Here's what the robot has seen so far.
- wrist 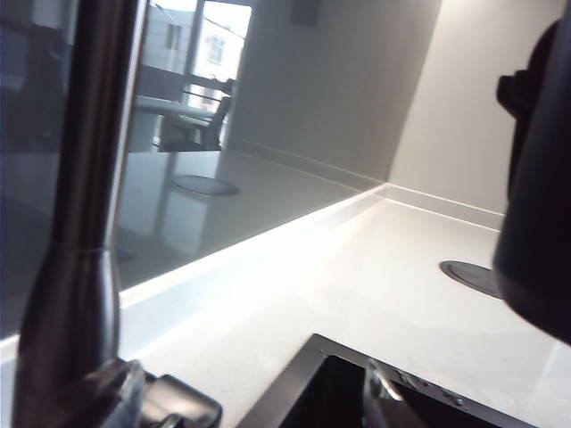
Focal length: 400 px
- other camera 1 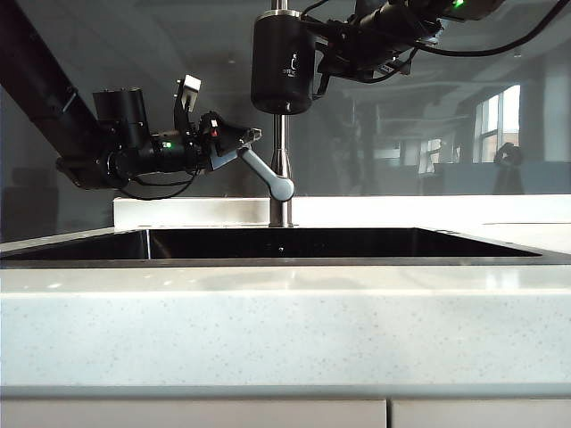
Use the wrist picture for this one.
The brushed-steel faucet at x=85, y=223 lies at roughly 16.1 cm from the camera.
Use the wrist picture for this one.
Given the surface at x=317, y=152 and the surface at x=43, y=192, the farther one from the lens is the surface at x=317, y=152.
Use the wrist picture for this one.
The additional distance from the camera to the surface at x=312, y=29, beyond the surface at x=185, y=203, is 13.4 cm.
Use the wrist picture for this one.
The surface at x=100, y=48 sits 14.9 cm from the camera.
